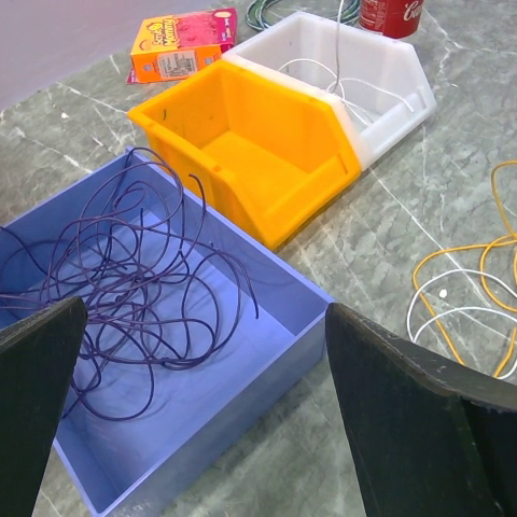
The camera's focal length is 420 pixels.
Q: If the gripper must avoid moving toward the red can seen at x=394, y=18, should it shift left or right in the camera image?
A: Left.
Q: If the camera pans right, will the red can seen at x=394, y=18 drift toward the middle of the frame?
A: Yes.
